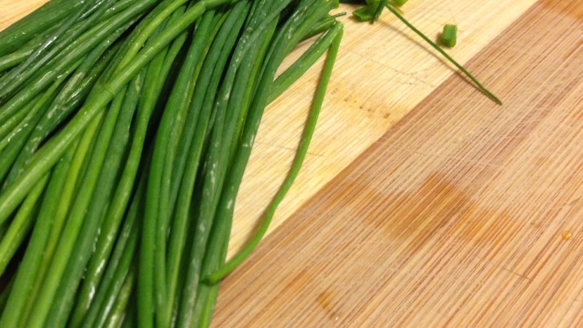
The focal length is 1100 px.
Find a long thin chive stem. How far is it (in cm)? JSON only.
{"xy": [295, 163], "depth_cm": 28.1}
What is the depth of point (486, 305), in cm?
26.5
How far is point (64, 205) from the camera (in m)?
0.254
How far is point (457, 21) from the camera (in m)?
0.330
